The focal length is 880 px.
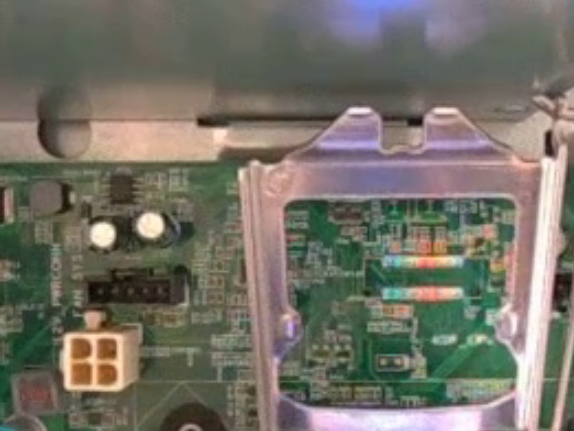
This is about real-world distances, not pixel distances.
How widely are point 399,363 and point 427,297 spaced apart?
13 mm

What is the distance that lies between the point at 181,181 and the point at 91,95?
0.025 metres

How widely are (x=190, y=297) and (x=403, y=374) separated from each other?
0.041 m

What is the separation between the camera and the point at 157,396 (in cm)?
15.9

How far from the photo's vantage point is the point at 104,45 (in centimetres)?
10.8

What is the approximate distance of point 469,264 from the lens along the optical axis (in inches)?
6.14

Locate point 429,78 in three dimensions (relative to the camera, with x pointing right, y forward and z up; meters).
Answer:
(0.021, 0.126, 0.020)

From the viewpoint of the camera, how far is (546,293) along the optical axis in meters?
0.132

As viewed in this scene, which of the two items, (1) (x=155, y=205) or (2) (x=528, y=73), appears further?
(1) (x=155, y=205)

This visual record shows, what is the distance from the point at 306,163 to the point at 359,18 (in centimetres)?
4.1

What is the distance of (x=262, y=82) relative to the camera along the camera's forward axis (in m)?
0.132

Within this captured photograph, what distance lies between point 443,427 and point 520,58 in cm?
6.8

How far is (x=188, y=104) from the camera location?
152mm

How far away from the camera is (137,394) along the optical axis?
0.159 meters

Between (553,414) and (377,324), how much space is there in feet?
0.118

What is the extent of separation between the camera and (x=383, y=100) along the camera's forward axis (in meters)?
0.145

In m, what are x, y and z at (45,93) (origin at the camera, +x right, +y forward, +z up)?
(-0.038, 0.143, 0.019)

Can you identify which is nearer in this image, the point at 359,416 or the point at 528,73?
the point at 528,73

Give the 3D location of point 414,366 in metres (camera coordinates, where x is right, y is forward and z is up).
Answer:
(0.023, 0.156, -0.027)

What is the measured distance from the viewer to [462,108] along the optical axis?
0.514 ft
